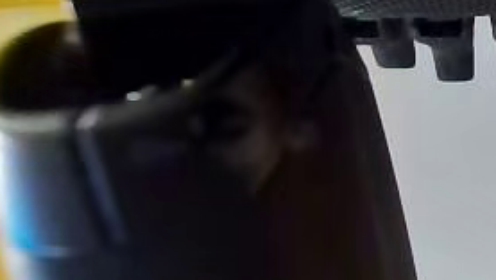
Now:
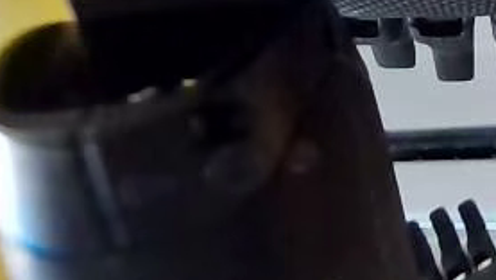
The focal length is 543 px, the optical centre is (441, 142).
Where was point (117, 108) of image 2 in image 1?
on the gripper
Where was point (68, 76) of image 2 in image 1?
on the gripper
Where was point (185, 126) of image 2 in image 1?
on the gripper
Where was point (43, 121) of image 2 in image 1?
on the gripper
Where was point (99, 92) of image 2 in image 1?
on the gripper
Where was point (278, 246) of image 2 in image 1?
on the gripper
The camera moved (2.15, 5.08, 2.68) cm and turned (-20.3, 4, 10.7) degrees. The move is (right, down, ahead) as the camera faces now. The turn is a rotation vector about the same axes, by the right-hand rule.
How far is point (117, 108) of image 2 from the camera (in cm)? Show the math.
Match in image 1: it moves with the camera, so can't triangulate
Estimated depth ≈ 4.6 cm
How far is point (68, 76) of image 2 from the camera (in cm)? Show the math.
Match in image 1: it moves with the camera, so can't triangulate
Estimated depth ≈ 5.1 cm
